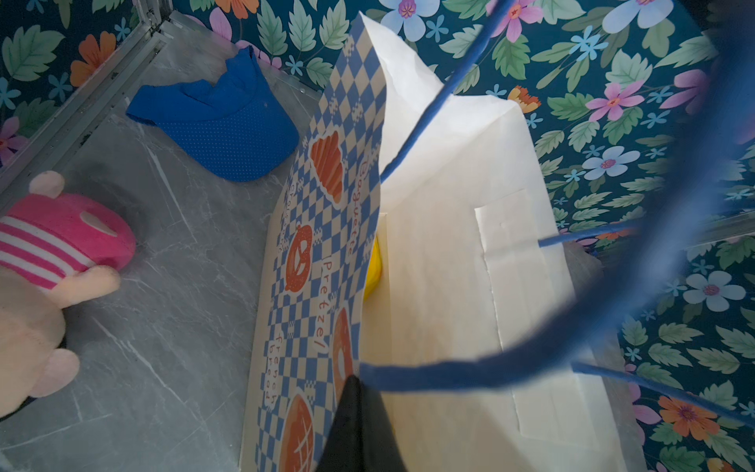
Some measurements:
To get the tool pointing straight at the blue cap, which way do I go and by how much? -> left 7.5 in; up 2.3 in
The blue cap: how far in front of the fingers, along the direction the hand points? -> ~12.8 in
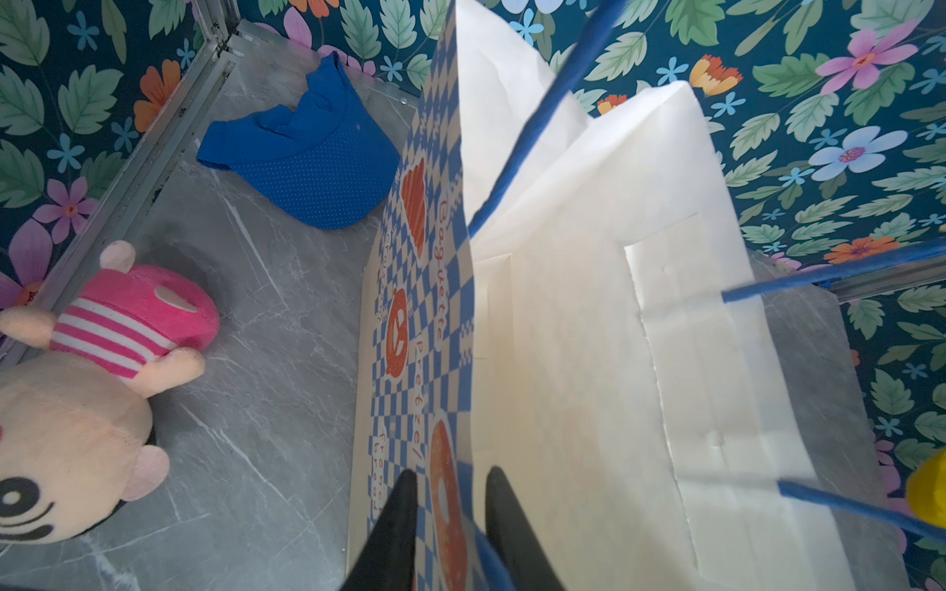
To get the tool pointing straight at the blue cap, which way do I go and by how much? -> left 5.9 in; up 2.1 in
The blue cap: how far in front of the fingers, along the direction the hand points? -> ~12.4 in
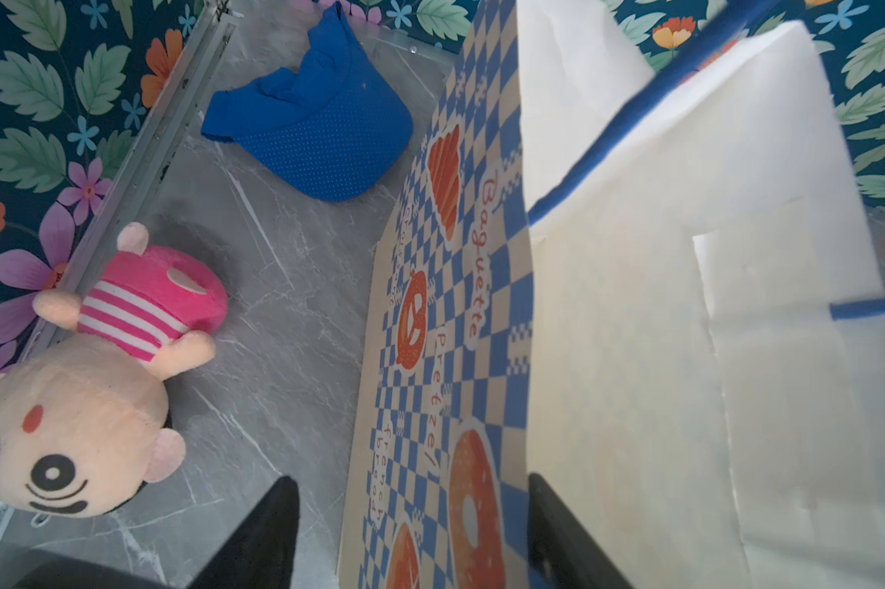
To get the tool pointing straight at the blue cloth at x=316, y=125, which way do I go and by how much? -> left 3.5 in; up 2.1 in
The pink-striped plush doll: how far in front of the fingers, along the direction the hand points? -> ~4.8 in
